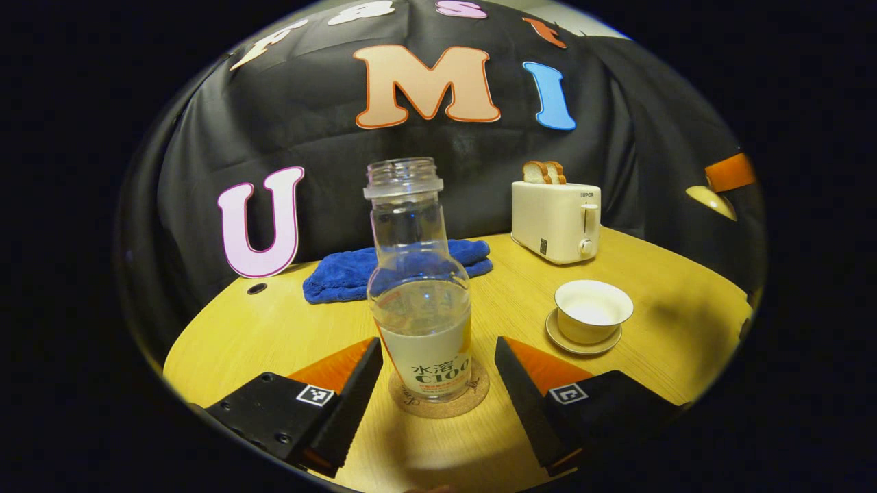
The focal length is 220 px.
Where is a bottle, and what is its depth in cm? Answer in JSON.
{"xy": [418, 281], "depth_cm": 9.7}
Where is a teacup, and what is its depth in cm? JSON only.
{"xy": [595, 307], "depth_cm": 19.2}
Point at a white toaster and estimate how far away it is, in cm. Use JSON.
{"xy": [556, 209], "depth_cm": 32.7}
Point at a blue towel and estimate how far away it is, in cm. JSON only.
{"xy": [336, 283], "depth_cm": 31.2}
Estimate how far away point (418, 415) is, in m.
0.122
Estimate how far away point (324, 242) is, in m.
0.488
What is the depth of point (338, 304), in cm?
29.7
